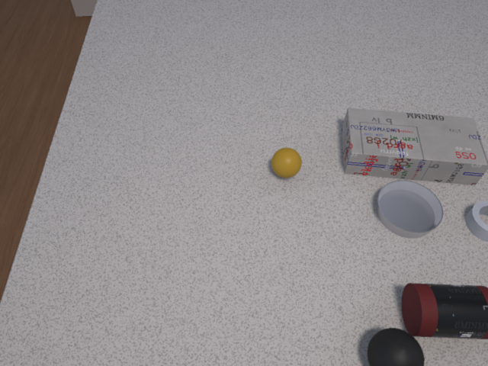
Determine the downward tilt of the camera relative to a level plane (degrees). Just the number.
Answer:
52
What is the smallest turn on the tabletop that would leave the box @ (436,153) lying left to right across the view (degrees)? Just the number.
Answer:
6
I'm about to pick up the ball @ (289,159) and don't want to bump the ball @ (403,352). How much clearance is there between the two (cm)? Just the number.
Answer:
21.2
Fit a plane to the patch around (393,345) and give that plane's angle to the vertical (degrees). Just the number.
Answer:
69
